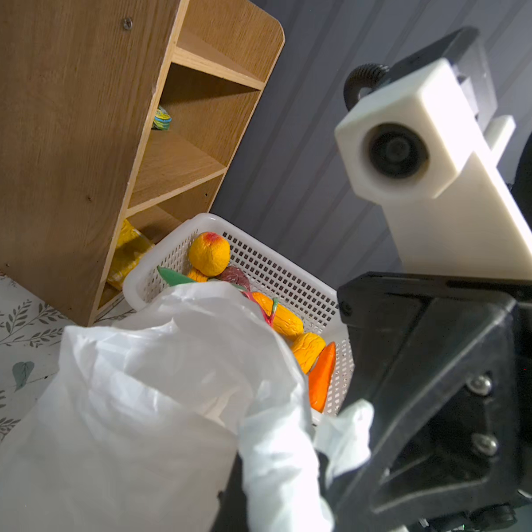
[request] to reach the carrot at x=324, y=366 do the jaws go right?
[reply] Yes.
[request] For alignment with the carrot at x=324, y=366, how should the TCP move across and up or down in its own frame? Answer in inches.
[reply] Right by 4.4 inches and down by 10.3 inches.
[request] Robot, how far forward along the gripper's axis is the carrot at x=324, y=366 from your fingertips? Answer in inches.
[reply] About 11.8 inches.
